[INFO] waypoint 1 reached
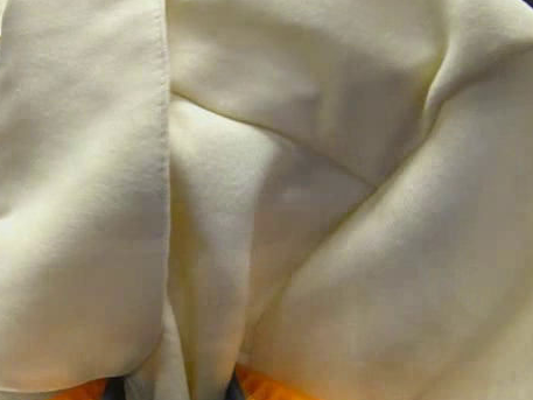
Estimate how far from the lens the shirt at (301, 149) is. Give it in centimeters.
10.4 centimetres or so.
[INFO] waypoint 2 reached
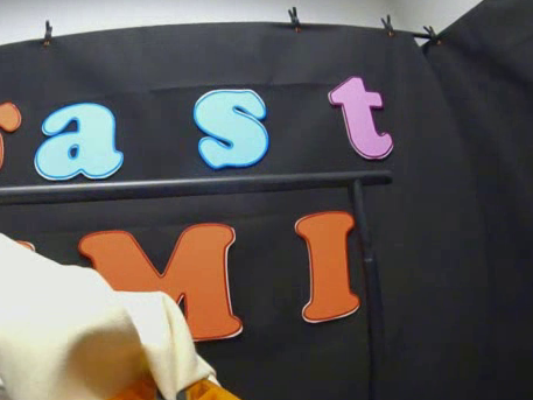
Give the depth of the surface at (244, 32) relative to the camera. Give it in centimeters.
It's 119.7 centimetres away.
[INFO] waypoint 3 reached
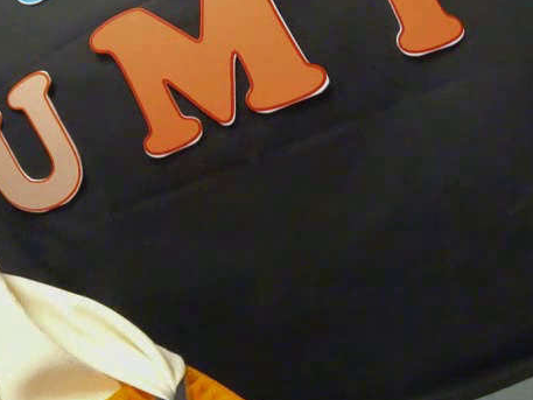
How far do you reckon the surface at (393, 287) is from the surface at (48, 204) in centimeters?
It's about 82.0 centimetres.
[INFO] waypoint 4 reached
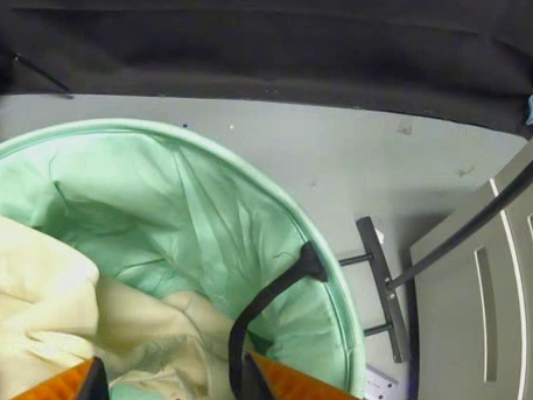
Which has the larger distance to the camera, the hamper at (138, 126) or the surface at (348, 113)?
My answer is the surface at (348, 113).
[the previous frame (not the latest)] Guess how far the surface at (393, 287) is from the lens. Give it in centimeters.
It's about 80.9 centimetres away.
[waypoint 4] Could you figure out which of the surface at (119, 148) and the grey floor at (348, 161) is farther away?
The grey floor at (348, 161), it's more distant.
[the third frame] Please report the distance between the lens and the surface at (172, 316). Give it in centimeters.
Somewhere near 85.7 centimetres.
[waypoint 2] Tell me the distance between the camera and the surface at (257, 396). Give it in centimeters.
Roughly 82.7 centimetres.
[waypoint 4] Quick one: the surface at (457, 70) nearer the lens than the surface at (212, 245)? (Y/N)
N.
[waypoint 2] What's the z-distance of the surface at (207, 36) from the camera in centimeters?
114.2 centimetres from the camera.
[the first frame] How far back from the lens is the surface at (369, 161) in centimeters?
Its depth is about 10.1 centimetres.
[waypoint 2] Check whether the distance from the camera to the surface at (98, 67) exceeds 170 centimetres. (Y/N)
N.
